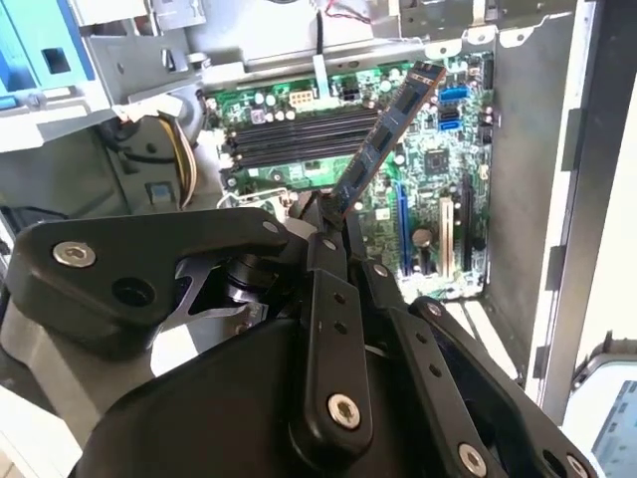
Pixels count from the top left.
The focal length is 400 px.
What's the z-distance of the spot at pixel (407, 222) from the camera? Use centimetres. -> Roughly 38.4 centimetres from the viewpoint.
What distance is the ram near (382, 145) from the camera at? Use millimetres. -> 153 millimetres or so.
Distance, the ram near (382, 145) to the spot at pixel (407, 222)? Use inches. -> Best guess: 9.5 inches.
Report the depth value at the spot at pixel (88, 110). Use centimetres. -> Around 20.2 centimetres.
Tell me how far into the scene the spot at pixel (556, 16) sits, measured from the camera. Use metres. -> That's 0.182 metres.
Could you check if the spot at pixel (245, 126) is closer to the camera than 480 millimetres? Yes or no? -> Yes
